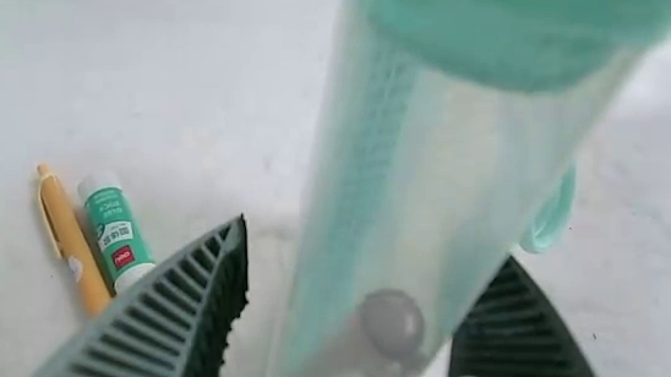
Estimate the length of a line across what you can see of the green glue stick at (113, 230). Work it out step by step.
Actual size ≈ 1.9 cm
Edge pixels: (96, 237), (136, 222)
Size in the image = sqrt((136 - 96)^2 + (237 - 222)^2) = 43 px
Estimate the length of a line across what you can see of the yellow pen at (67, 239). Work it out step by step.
Actual size ≈ 1.5 cm
Edge pixels: (54, 246), (82, 233)
Size in the image = sqrt((82 - 54)^2 + (246 - 233)^2) = 31 px
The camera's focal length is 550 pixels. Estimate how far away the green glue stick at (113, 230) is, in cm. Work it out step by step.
Distance from the camera = focal length * actual size / size in the image = 550 * 1.9 / 43 = 24.3 cm
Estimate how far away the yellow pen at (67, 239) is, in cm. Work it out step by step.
Distance from the camera = focal length * actual size / size in the image = 550 * 1.5 / 31 = 26.6 cm
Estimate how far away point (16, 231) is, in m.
0.278
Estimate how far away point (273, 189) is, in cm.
29.3
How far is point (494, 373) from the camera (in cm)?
8.5
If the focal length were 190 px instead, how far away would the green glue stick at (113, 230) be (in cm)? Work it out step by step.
Distance from the camera = focal length * actual size / size in the image = 190 * 1.9 / 43 = 8.4 cm
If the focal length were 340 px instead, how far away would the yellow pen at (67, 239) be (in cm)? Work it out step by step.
Distance from the camera = focal length * actual size / size in the image = 340 * 1.5 / 31 = 16.5 cm
